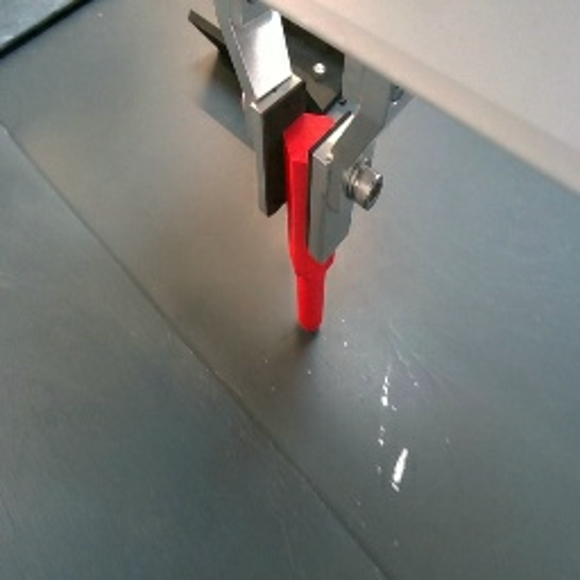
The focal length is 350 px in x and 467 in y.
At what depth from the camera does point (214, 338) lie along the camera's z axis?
21.4cm

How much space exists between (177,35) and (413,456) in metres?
0.338

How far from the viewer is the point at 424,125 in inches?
11.23

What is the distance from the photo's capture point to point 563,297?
0.222 metres

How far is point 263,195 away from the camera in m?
0.151

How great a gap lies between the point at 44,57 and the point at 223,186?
0.216 meters

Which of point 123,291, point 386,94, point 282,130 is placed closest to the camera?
point 386,94

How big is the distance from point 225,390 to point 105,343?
6.6 centimetres

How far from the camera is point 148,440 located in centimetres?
14.6

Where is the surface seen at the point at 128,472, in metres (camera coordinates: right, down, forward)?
(-0.060, 0.053, 0.135)

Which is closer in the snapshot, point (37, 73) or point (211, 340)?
point (211, 340)

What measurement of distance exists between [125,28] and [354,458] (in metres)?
0.359

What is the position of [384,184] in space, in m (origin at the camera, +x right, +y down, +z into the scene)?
(0.074, -0.058, 0.261)

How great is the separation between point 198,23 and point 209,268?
16.3 centimetres

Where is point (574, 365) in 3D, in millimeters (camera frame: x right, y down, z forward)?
(170, 33, 205)

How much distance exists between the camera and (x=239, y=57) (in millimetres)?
121

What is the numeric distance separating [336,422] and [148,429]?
0.321 ft

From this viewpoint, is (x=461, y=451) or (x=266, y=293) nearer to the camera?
(x=461, y=451)

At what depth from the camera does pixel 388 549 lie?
170mm

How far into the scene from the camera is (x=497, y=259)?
23.4 centimetres

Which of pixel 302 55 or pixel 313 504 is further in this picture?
pixel 302 55

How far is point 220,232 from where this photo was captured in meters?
0.245

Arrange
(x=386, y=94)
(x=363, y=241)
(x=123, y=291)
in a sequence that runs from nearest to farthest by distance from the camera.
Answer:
1. (x=386, y=94)
2. (x=123, y=291)
3. (x=363, y=241)
